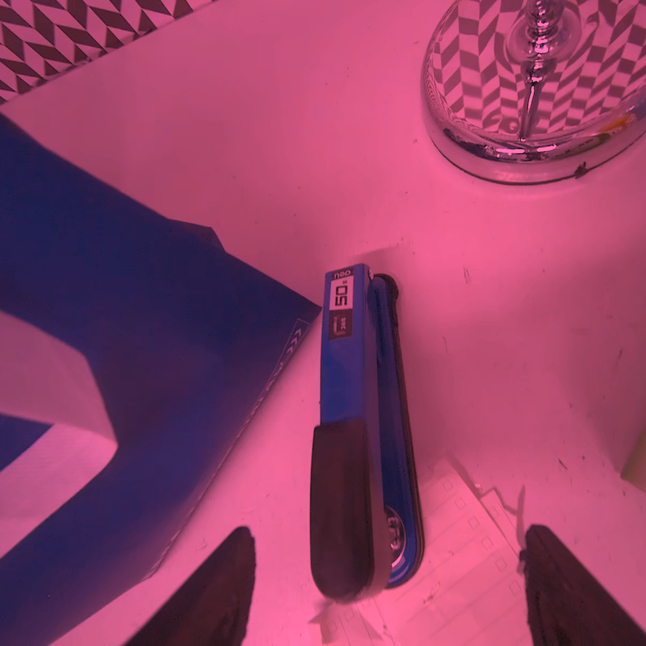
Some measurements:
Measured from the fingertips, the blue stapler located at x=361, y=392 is 7.0 centimetres away.
